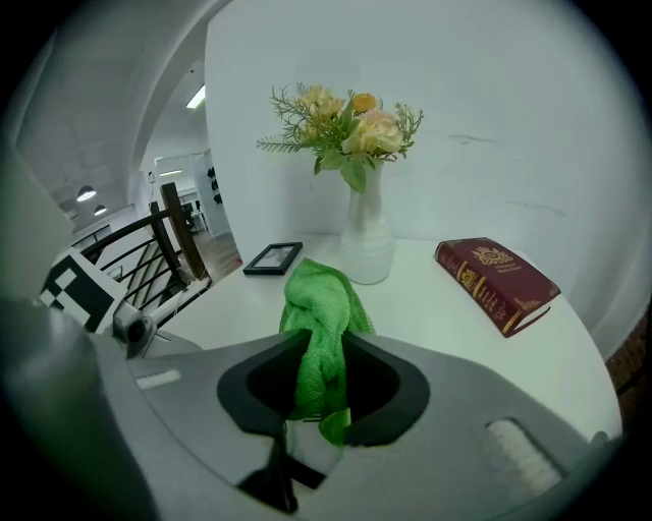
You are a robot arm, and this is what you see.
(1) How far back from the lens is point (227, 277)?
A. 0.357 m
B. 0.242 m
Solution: A
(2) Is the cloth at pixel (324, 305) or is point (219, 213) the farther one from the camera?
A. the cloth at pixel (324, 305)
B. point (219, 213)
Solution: B
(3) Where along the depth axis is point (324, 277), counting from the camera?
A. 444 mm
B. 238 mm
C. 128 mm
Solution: C
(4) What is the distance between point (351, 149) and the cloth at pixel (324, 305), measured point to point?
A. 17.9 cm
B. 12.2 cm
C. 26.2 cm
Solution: A
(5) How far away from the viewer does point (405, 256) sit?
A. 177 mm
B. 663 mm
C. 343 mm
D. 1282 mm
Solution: C
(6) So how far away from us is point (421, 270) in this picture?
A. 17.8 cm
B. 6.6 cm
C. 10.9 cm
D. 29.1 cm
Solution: D
